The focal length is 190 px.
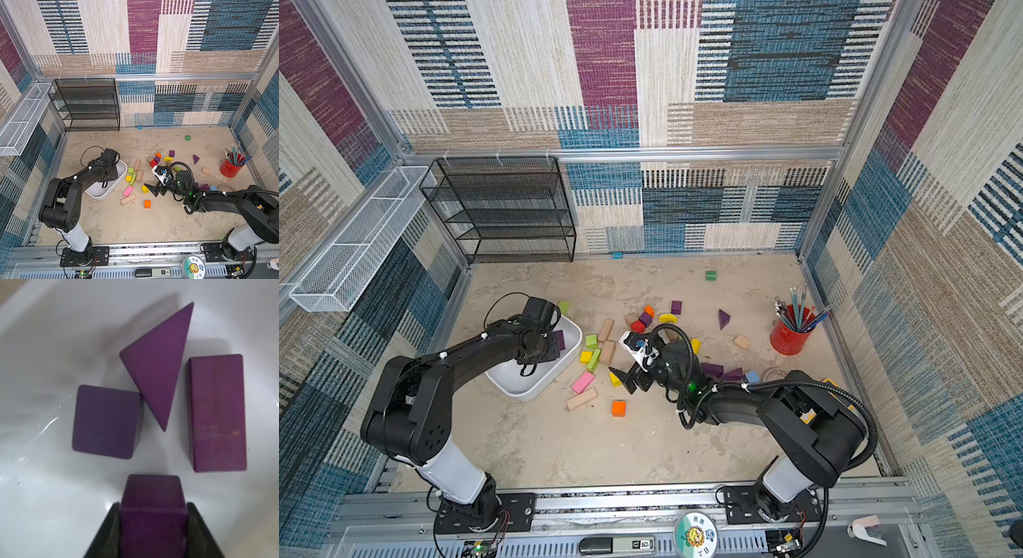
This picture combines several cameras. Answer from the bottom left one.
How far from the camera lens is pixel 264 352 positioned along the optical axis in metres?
0.097

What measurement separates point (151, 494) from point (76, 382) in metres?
0.070

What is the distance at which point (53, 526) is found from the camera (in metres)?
0.132

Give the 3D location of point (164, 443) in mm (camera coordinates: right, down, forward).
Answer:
(16, 14, 117)

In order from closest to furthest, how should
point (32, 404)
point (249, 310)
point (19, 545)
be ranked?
point (249, 310)
point (32, 404)
point (19, 545)

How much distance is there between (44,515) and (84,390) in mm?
88

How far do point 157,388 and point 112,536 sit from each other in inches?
2.28

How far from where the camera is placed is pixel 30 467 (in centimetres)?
12.8

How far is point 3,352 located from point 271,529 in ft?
0.491

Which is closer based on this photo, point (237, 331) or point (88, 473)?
point (237, 331)

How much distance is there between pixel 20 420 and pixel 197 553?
10.4 cm

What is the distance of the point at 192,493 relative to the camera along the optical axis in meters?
0.118

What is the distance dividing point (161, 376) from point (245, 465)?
6.3cm

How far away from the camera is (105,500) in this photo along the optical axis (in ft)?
0.412

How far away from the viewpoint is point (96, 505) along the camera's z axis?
0.127 meters

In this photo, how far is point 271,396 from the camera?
10.4cm

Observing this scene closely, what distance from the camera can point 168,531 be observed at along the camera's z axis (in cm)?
7.7

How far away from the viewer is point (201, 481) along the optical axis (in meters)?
0.117

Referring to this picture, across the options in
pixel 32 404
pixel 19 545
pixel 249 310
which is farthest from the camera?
pixel 19 545

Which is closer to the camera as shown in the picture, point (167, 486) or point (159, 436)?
point (167, 486)

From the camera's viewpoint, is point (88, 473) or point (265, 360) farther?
point (88, 473)

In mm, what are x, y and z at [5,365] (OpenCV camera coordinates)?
(-45, -17, 68)

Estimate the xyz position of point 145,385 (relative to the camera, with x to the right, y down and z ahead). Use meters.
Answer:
(0.003, -0.014, 0.087)
